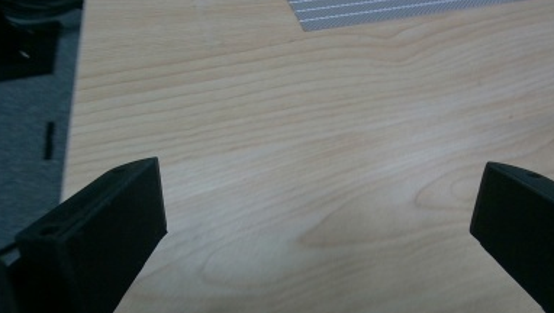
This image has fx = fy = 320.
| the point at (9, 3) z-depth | 113 centimeters |
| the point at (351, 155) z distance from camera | 16 centimeters |
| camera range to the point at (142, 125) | 17 centimeters |
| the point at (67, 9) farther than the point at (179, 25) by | 105 centimeters |
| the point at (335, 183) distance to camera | 15 centimeters |
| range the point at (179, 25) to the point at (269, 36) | 6 centimeters |
